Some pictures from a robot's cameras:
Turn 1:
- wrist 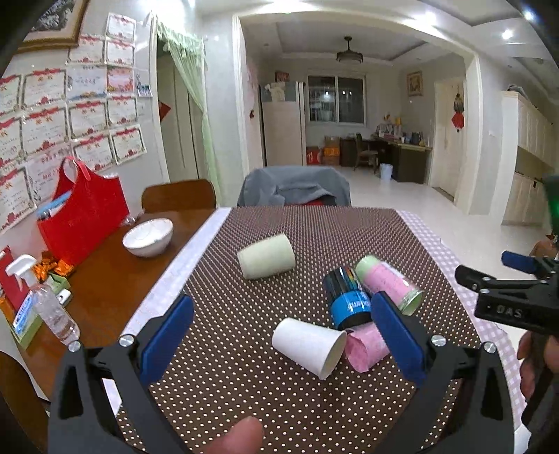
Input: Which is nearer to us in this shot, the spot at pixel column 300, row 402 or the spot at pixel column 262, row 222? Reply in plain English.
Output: Looking at the spot at pixel column 300, row 402 and the spot at pixel column 262, row 222, the camera sits closer to the spot at pixel column 300, row 402.
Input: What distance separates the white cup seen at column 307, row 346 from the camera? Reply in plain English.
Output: From the lens, the white cup seen at column 307, row 346 is about 9.5 in away.
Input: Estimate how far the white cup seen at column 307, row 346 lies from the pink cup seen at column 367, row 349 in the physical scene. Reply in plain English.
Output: The Euclidean distance from the pink cup seen at column 367, row 349 to the white cup seen at column 307, row 346 measures 3.0 in.
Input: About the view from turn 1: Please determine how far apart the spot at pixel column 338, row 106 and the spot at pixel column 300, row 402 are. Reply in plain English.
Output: Straight-line distance, the spot at pixel column 338, row 106 to the spot at pixel column 300, row 402: 202.7 in.
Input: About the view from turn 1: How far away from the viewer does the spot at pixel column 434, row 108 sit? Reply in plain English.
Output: The spot at pixel column 434, row 108 sits 101.3 in from the camera.
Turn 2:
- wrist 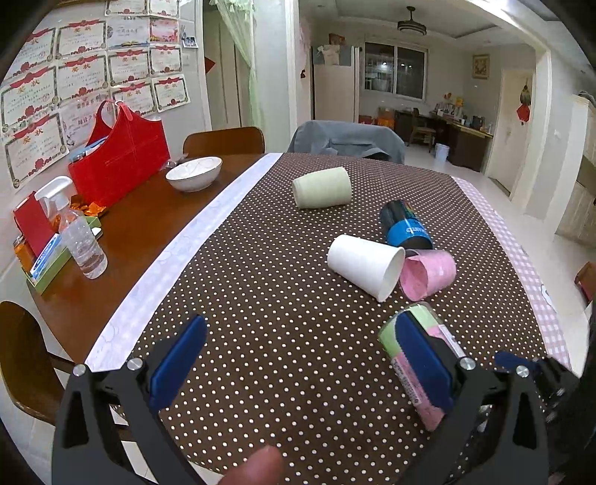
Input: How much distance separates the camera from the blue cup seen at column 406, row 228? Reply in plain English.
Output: Seen from the camera, the blue cup seen at column 406, row 228 lies at a depth of 12.0 in.
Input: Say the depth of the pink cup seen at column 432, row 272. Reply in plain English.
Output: Seen from the camera, the pink cup seen at column 432, row 272 lies at a depth of 9.7 in.
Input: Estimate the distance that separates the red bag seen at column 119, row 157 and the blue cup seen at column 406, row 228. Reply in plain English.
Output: A straight line from the red bag seen at column 119, row 157 to the blue cup seen at column 406, row 228 would be 33.7 in long.
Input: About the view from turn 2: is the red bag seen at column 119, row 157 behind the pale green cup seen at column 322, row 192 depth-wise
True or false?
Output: True.
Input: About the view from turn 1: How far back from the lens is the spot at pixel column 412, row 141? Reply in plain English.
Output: The spot at pixel column 412, row 141 appears at a camera distance of 126.4 in.
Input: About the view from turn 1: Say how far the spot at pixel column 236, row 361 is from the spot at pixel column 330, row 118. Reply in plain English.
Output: A string stretched from the spot at pixel column 236, row 361 to the spot at pixel column 330, row 118 would measure 198.9 in.
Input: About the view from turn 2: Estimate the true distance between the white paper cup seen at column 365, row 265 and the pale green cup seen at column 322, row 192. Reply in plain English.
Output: Straight-line distance, the white paper cup seen at column 365, row 265 to the pale green cup seen at column 322, row 192: 8.3 in.
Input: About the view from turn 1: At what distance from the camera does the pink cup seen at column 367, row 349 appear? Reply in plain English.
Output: From the lens, the pink cup seen at column 367, row 349 is about 9.0 in away.
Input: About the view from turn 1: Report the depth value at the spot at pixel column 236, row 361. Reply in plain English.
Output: The camera sees the spot at pixel column 236, row 361 at a depth of 10.9 in.
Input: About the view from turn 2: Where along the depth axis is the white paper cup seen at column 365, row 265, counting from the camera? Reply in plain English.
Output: The depth of the white paper cup seen at column 365, row 265 is 10.3 in.
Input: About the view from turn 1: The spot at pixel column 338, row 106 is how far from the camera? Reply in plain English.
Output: The spot at pixel column 338, row 106 appears at a camera distance of 162.7 in.
